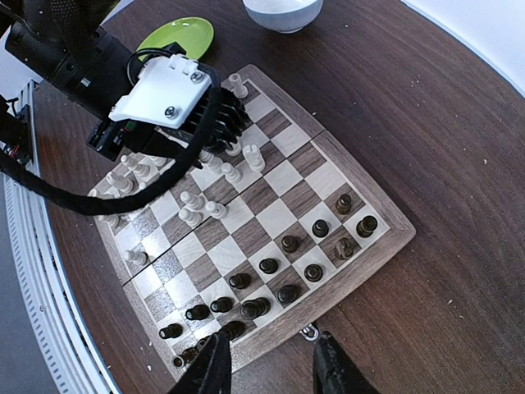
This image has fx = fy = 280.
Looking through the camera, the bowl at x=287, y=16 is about 32 centimeters away.
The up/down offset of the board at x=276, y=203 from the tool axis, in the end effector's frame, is 3 centimeters down.
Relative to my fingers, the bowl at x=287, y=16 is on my right.
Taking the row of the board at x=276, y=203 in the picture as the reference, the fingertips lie below it.
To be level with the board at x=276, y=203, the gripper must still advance 19 centimeters.
